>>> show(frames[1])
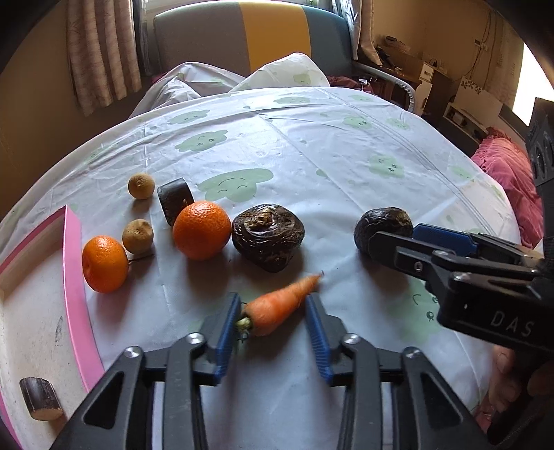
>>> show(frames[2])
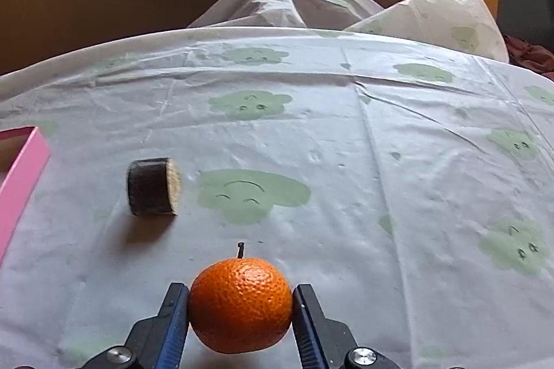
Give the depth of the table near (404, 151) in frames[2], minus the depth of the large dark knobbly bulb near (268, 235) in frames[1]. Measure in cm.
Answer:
8
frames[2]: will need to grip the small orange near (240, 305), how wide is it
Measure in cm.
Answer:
4
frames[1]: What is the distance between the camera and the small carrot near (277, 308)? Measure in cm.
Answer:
11
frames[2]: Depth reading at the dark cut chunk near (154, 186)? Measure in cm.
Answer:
18
